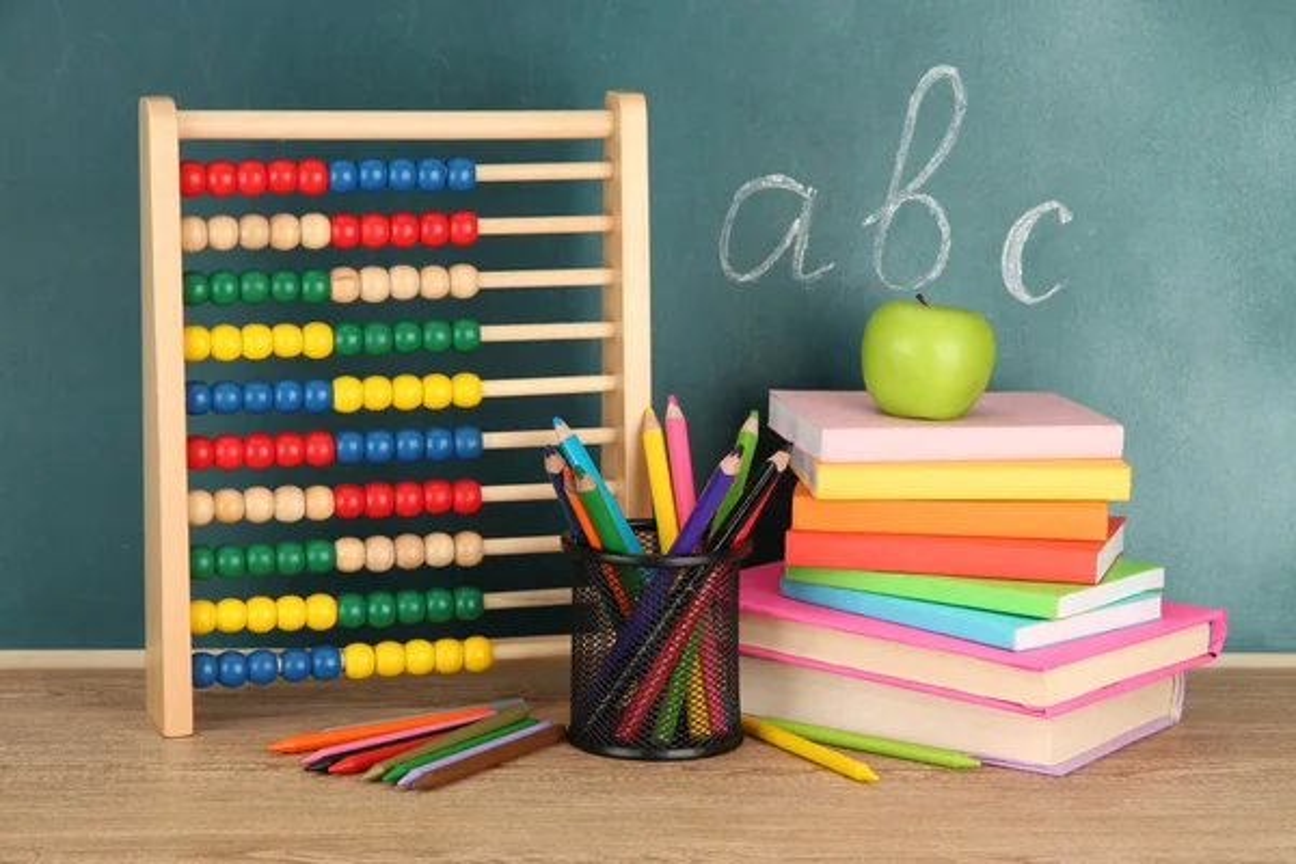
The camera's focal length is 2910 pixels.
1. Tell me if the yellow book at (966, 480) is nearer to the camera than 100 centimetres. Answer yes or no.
no
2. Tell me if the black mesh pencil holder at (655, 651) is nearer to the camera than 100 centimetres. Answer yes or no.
no
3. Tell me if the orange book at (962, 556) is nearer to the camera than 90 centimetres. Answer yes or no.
no
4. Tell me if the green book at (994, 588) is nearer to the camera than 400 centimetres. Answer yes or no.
yes
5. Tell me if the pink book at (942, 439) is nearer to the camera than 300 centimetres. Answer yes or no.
yes
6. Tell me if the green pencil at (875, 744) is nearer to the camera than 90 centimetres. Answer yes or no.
no
